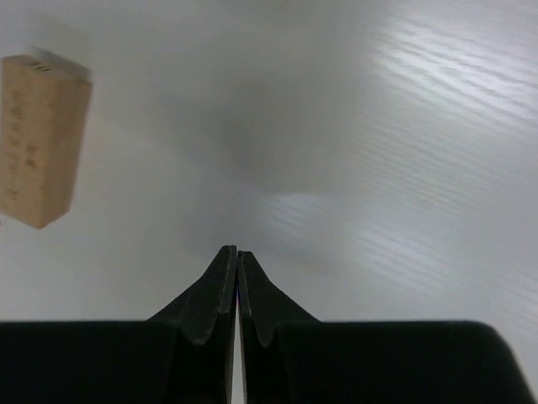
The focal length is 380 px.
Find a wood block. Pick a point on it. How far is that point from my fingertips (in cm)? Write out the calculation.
Where the fingertips would meet: pixel (233, 258), depth: about 14.9 cm
Wood block: pixel (43, 98), depth: about 15.1 cm
Ahead = object depth - fingertip depth = 15.1 - 14.9 = 0.2 cm
Right of the fingertips: about -7.7 cm
Down from the fingertips: about -6.4 cm
Distance = sqrt(ahead^2 + right^2 + down^2) = sqrt(0.2^2 + (-7.7)^2 + (-6.4)^2) = 10.0 cm
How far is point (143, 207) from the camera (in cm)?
19.5
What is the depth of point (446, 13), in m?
0.13
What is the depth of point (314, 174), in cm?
16.6
